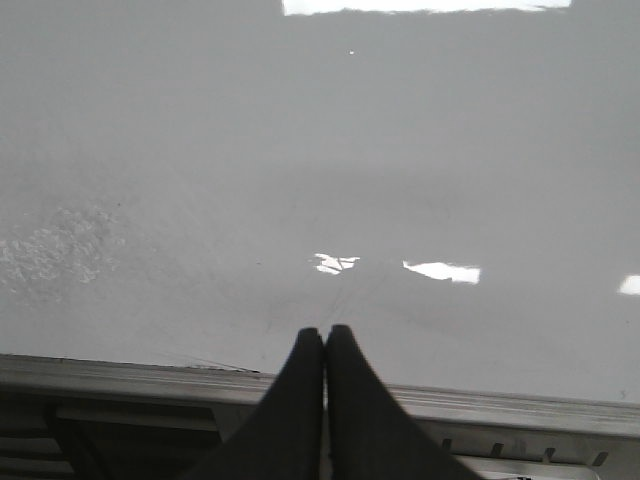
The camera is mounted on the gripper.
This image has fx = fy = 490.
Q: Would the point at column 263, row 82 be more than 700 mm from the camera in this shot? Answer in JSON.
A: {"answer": false}
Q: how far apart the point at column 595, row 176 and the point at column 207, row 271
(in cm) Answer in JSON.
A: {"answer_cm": 24.0}
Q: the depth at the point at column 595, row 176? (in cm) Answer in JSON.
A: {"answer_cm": 28.3}
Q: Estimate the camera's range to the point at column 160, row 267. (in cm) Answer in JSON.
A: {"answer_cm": 31.9}
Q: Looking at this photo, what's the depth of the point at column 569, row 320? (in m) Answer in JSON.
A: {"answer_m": 0.286}
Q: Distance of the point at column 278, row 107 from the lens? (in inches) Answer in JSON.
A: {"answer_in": 12.0}
